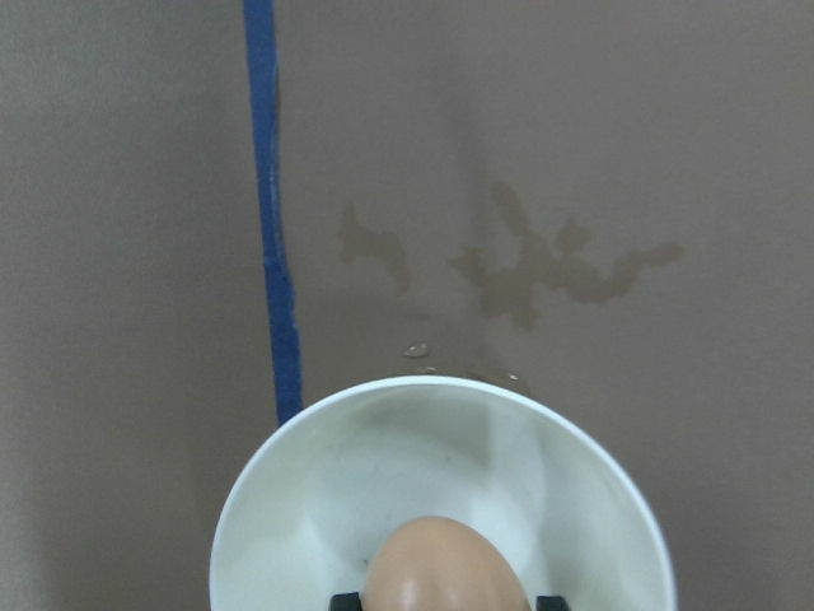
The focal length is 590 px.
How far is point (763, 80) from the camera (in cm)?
17.1
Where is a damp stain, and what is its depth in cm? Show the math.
Pixel: (363, 242)
Edges: (339, 228), (410, 275)
Size in pixels = √((410 − 339)² + (275 − 228)²) = 85 px
Real size ≈ 2.8 cm
Distance from the camera = focal length × real size ÷ size in pixels = 590 × 2.8 ÷ 85 = 19.4 cm
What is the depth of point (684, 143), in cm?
17.6
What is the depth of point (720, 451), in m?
0.184
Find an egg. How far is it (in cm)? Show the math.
Pixel: (434, 565)
Edges: (370, 563), (508, 563)
Size in pixels = 508 − 370 = 138 px
Real size ≈ 3.8 cm
Distance from the camera = focal length × real size ÷ size in pixels = 590 × 3.8 ÷ 138 = 16.2 cm
